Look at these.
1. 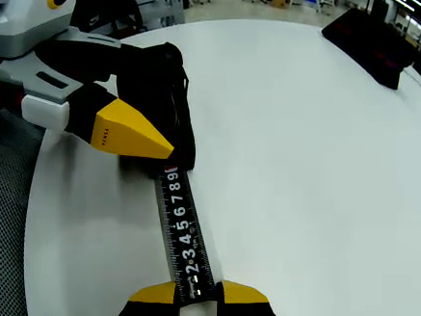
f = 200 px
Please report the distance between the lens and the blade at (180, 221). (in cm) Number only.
11.5
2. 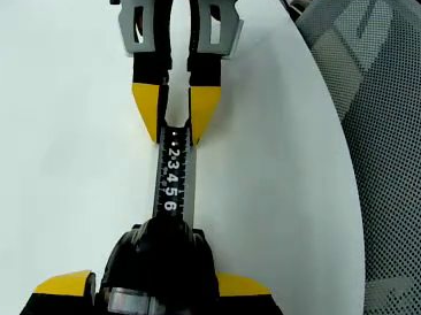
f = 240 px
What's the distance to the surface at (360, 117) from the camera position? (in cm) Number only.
24.2
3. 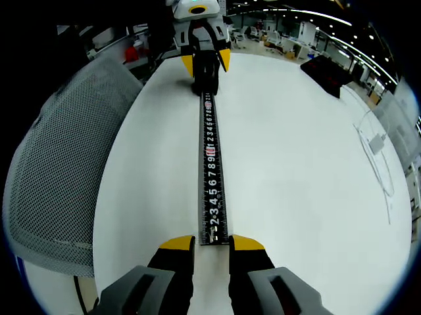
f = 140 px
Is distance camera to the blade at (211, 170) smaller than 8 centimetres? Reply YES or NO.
NO
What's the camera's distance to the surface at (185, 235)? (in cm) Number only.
12.7
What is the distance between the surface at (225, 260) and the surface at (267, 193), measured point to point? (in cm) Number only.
8.3
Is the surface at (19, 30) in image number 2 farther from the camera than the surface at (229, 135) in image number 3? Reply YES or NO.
YES
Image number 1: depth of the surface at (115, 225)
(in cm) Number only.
13.8
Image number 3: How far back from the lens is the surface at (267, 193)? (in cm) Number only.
14.4
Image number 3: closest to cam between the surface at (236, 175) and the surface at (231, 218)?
surface at (231, 218)
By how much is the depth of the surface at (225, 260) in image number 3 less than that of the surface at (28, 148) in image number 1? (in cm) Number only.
8.0
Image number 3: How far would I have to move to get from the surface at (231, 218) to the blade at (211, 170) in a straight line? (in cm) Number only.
5.7
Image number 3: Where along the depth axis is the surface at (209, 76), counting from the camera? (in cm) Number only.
21.8
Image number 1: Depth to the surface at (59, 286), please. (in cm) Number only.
10.6
